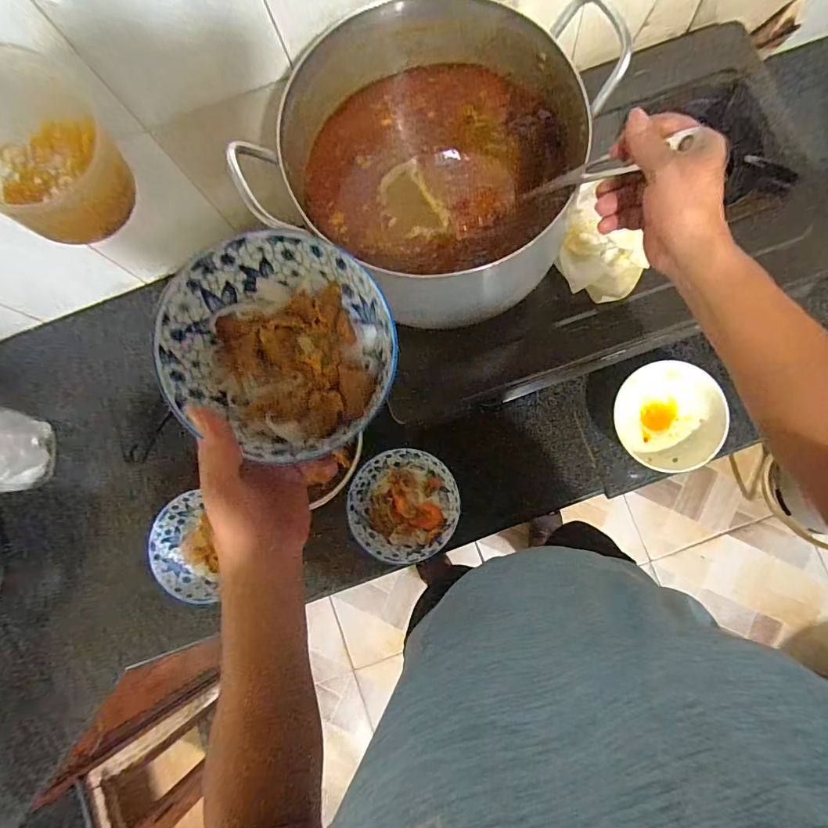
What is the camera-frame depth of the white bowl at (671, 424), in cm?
68.7
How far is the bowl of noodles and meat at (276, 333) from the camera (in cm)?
33.4
